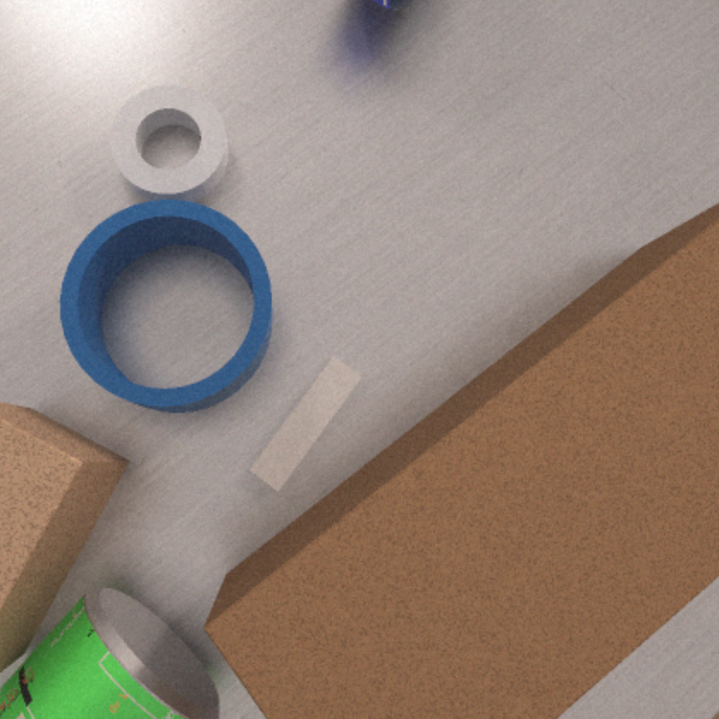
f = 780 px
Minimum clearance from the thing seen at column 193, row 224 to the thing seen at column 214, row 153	1.3 centimeters
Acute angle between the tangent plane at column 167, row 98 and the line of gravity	89 degrees
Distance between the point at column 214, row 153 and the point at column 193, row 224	4.8 centimeters
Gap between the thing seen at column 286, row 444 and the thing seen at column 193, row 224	2.6 centimeters
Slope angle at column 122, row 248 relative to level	90 degrees
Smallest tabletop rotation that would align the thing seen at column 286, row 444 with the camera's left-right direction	54 degrees
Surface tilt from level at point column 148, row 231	90 degrees
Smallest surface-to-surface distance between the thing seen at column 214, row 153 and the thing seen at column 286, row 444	10.4 centimeters
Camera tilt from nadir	9 degrees
